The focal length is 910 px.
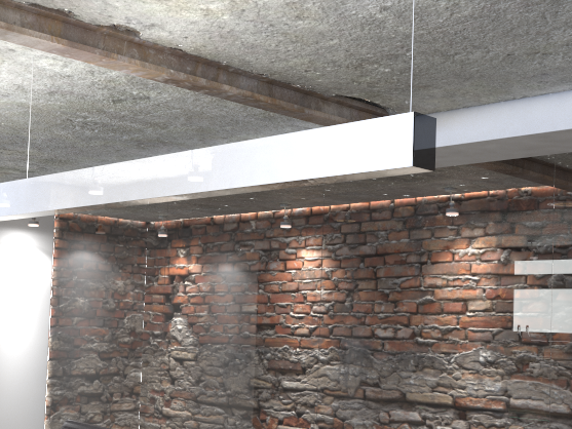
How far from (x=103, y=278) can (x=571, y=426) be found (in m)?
3.89

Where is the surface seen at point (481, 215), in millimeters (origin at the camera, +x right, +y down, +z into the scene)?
(958, 1, 4433)

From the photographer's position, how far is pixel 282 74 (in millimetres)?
3140

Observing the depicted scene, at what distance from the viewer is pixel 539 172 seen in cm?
422

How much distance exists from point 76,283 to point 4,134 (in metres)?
2.79

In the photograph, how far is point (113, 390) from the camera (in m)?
6.54

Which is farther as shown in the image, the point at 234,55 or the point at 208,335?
the point at 208,335

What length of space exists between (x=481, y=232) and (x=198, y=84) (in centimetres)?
196

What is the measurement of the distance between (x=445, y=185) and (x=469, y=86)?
1.48 metres

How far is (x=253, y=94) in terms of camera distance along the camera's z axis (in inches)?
123

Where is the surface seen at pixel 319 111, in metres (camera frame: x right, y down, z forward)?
(0.12, -0.37, 3.35)

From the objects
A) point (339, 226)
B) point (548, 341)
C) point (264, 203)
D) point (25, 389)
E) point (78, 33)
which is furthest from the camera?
point (25, 389)

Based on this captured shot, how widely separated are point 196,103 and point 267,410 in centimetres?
239

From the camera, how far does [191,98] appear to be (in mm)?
3529

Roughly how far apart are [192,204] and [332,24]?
11.8 feet

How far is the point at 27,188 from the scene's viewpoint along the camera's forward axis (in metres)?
2.97

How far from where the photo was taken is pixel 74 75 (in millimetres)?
3292

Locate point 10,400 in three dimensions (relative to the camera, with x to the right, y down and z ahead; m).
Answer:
(-2.09, 1.42, 7.00)

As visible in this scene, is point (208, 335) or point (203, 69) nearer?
point (203, 69)

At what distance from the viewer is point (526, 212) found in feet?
13.9

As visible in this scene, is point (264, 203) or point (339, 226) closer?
point (339, 226)

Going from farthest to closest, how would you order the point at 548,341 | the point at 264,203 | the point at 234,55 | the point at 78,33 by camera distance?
the point at 264,203 > the point at 548,341 > the point at 234,55 > the point at 78,33

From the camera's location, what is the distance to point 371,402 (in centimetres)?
480
